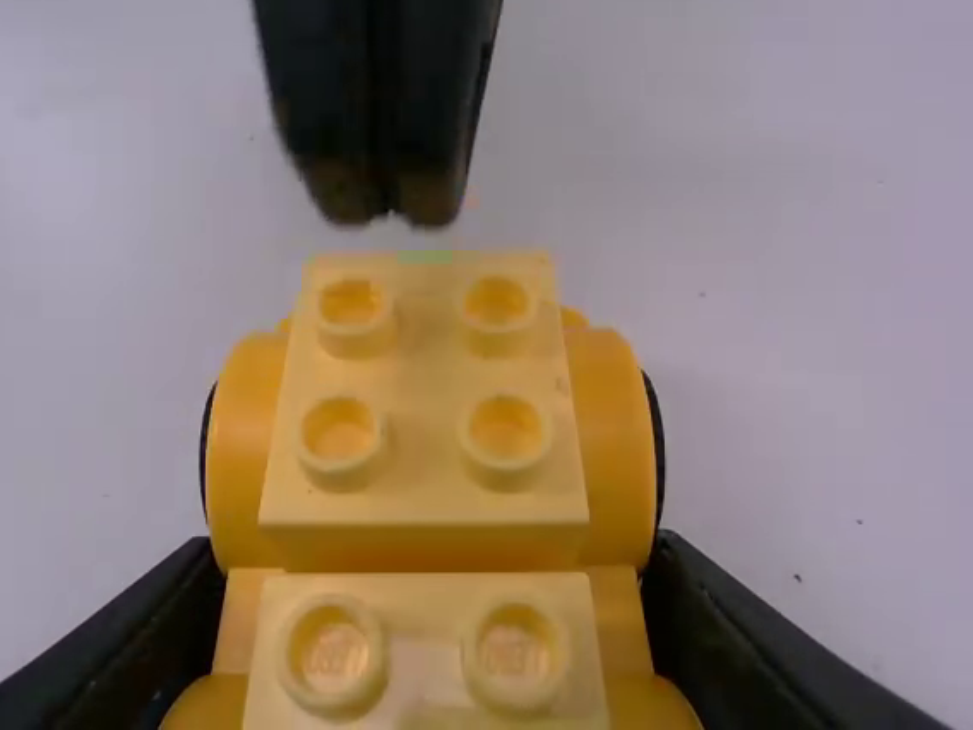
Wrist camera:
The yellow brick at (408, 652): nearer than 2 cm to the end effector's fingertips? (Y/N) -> N
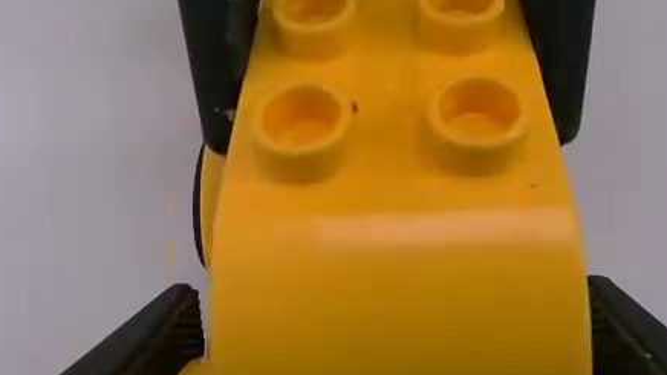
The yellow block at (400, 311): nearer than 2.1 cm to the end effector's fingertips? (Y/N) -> N
